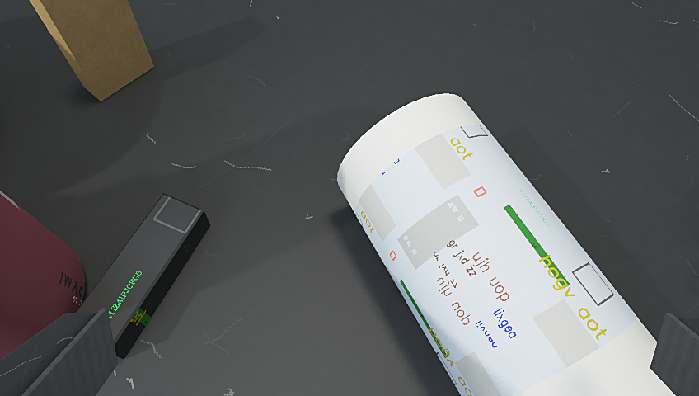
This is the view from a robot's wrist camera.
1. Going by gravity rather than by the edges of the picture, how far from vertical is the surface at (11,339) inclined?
~0°.
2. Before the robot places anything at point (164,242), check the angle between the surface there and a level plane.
~0°.
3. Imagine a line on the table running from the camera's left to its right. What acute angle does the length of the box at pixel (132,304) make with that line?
~67°.
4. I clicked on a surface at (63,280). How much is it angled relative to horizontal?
~90°.
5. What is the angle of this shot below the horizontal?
~61°.
